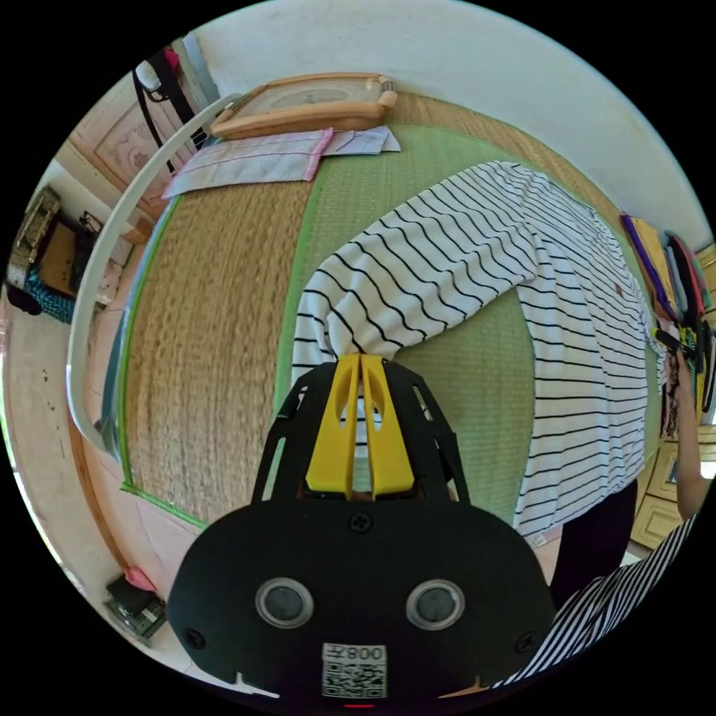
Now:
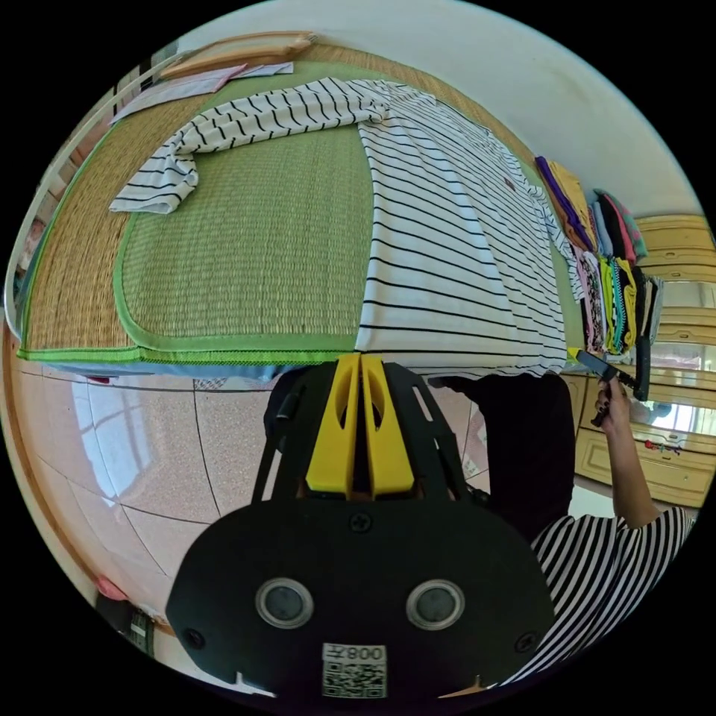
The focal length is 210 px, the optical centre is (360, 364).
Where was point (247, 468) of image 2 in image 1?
hidden
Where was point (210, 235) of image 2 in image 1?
hidden
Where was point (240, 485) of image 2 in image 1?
hidden
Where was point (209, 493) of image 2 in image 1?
hidden
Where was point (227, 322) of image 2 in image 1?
hidden
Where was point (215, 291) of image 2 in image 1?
hidden
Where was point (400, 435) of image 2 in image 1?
on the gripper
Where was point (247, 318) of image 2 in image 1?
hidden
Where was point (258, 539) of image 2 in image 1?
on the gripper
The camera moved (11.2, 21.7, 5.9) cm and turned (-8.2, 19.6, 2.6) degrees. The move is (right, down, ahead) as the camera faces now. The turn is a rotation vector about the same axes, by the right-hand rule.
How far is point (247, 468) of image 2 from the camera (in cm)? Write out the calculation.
In image 1: hidden, so can't triangulate
Estimated depth: about 67.0 cm
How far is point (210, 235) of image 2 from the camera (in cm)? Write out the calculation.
In image 1: hidden, so can't triangulate
Estimated depth: about 14.9 cm
